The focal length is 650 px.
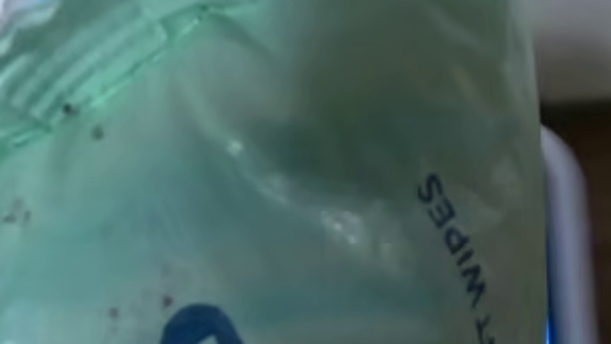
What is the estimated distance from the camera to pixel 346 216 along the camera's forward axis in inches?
2.70

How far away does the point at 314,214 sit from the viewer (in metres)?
0.069

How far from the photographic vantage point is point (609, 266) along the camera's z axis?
240mm

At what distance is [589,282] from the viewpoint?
0.232 m

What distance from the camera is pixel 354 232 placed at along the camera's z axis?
0.068 m

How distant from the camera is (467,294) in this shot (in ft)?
0.214

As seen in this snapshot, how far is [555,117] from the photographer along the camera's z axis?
27.7cm

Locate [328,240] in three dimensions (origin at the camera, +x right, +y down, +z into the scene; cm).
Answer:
(0.3, 0.7, 6.8)

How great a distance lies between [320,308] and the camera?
6.5 centimetres

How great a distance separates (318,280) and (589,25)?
197 mm

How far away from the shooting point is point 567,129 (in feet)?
0.893

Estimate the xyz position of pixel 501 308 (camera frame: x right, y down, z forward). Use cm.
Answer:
(2.1, 1.4, 6.6)

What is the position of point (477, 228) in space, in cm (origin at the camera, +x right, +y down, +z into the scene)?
(1.8, 0.6, 6.8)
